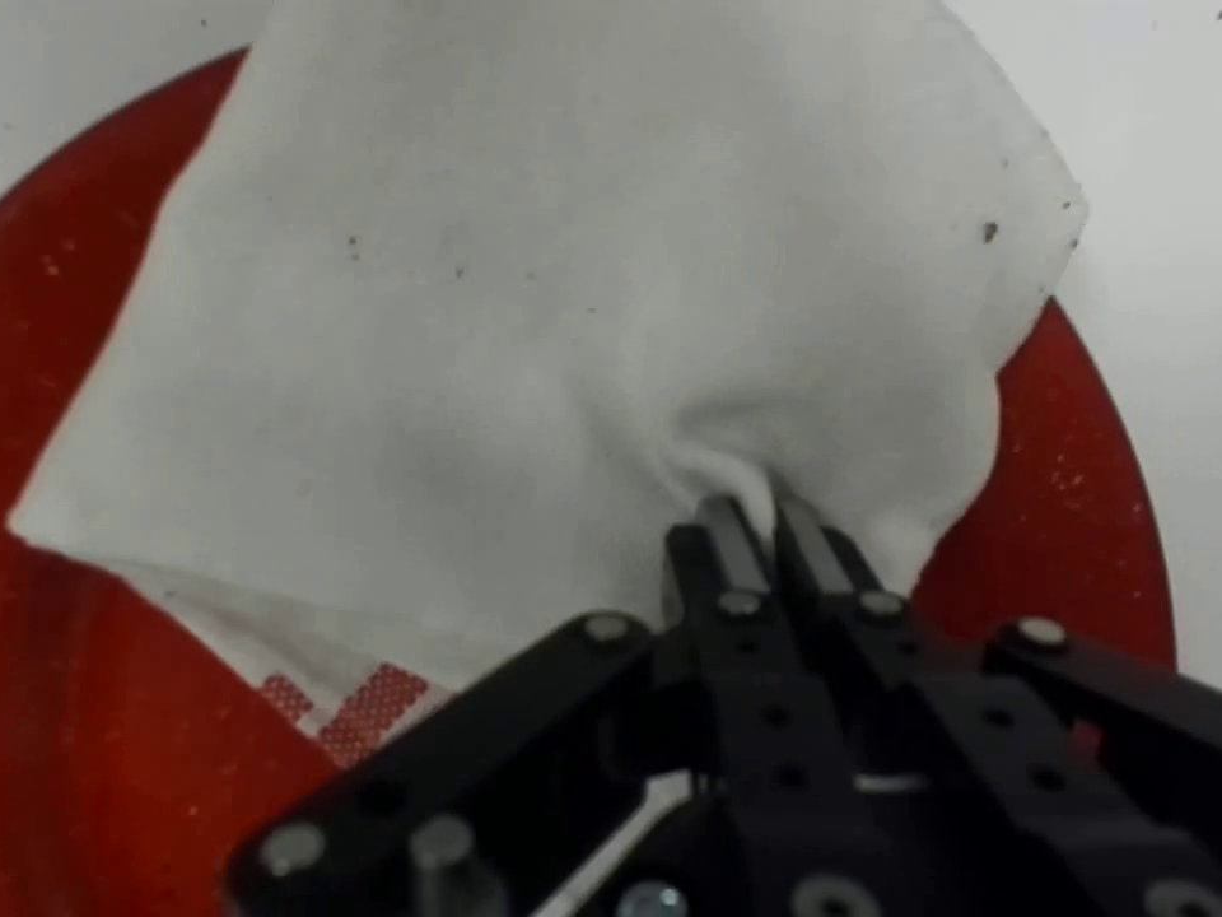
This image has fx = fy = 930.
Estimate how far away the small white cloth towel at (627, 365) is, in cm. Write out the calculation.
Actual size ~ 16.5 cm
Opposite edges: (97, 365), (999, 365)
Apparent size = 999 - 97 = 902 px
Distance from the camera = focal length * actual size / apparent size = 930 * 16.5 / 902 = 17.0 cm
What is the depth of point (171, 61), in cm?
19.7
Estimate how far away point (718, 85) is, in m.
0.165
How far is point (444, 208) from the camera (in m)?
0.172
